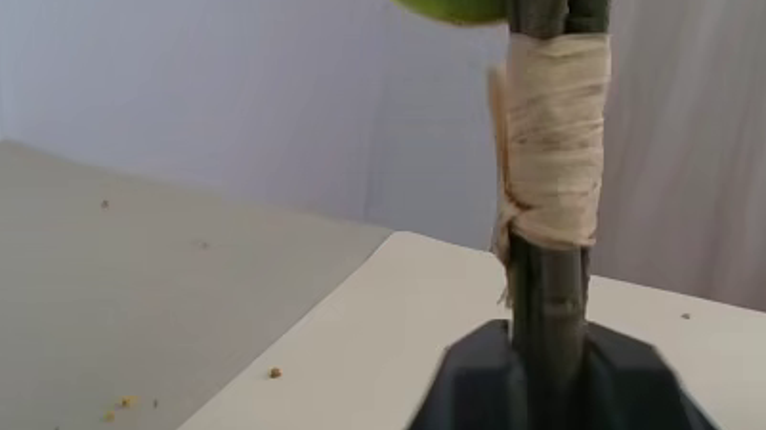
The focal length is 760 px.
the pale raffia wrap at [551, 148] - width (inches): 0.5
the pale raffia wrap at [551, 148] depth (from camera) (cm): 8.4
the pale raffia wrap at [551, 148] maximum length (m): 0.023
